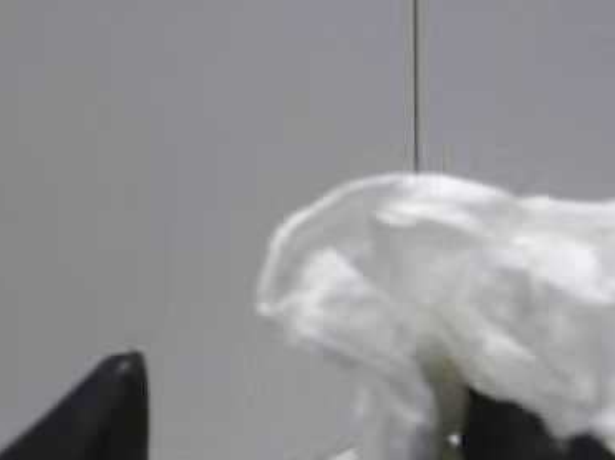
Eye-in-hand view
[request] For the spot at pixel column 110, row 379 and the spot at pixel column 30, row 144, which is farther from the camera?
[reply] Farther: the spot at pixel column 30, row 144
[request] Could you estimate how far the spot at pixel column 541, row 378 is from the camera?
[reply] Maybe 92 millimetres.
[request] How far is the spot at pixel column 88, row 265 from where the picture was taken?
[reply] Its depth is about 357 millimetres.
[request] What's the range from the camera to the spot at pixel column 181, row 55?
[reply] The camera is 351 millimetres from the spot at pixel column 181, row 55.
